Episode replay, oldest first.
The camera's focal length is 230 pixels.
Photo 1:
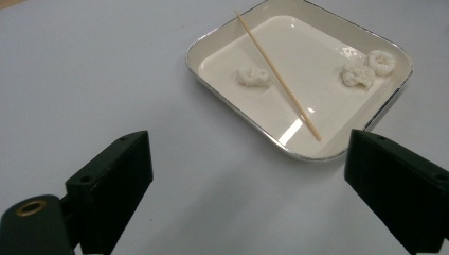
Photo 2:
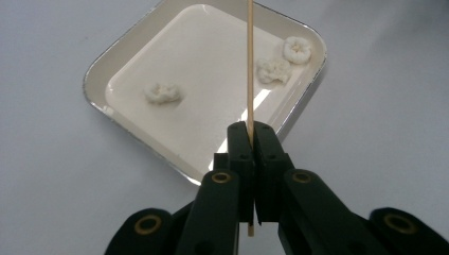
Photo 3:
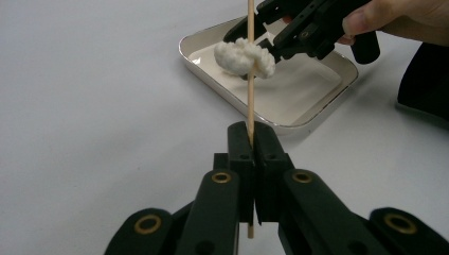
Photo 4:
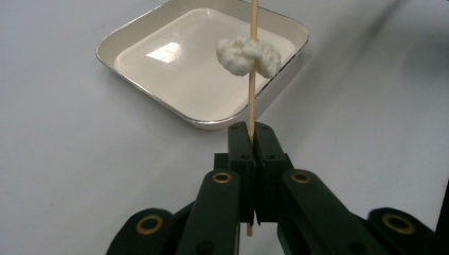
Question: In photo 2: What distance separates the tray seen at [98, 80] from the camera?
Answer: From where the picture was taken, the tray seen at [98, 80] is about 0.183 m away.

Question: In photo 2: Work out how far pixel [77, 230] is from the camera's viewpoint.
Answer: Along the camera's viewing axis, pixel [77, 230] is 0.150 m out.

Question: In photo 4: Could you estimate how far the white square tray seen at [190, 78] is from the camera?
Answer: The range from the camera to the white square tray seen at [190, 78] is 0.199 m.

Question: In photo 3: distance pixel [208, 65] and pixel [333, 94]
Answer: The segment joining pixel [208, 65] and pixel [333, 94] has a length of 0.131 m.

